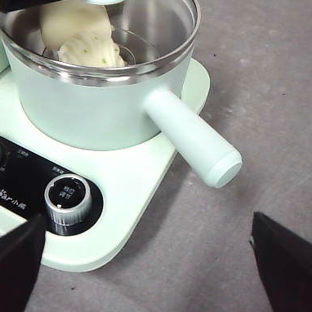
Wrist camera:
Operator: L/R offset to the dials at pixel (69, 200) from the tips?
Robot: Looks like 57 millimetres left.
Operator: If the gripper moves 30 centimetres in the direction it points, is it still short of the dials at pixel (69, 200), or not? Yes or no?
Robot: no
